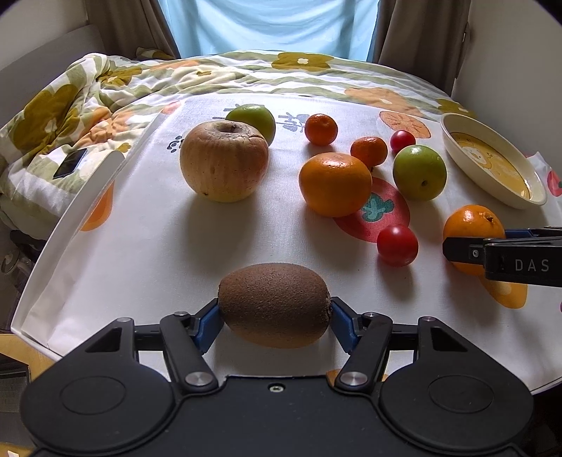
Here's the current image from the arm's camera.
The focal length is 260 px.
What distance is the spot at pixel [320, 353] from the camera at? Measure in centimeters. 15.0 centimeters or so.
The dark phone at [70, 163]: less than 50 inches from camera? yes
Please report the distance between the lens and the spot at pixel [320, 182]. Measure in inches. 7.3 inches.
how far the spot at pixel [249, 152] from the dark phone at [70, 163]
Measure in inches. My estimate is 28.2 inches.
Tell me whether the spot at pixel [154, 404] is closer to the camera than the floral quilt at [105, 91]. yes
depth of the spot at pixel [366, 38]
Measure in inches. Approximately 44.9 inches.
